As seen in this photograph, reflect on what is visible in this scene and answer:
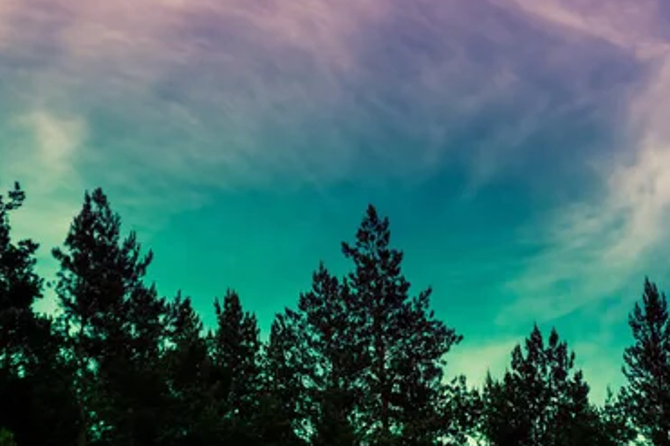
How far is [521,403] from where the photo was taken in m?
45.3

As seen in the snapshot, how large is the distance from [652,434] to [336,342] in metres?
20.7

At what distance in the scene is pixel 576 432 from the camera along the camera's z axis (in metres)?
43.5

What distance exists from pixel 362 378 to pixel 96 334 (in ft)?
42.6

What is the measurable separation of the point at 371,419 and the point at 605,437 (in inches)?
736

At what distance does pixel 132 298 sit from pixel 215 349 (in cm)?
474

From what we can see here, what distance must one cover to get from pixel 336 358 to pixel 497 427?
14.1 m

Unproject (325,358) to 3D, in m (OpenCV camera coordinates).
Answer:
(-0.45, 7.27, 38.16)

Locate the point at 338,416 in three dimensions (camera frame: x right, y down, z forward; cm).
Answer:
(20, 921, 3383)

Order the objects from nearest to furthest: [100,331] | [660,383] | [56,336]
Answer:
[56,336]
[100,331]
[660,383]

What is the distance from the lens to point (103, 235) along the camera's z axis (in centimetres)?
3573

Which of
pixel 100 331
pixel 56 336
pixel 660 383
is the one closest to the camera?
pixel 56 336

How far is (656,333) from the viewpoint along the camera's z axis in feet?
152

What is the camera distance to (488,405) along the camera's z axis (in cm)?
4477

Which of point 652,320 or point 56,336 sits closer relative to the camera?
point 56,336

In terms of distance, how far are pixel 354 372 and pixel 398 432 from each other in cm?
381

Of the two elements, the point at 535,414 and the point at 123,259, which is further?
the point at 535,414

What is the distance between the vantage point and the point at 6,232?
29834 millimetres

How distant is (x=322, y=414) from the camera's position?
3390 cm

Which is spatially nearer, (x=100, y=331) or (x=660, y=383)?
(x=100, y=331)

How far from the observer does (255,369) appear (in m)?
39.4

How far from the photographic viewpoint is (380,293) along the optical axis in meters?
38.8

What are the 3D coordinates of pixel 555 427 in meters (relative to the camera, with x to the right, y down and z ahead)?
(14.34, 13.29, 44.97)
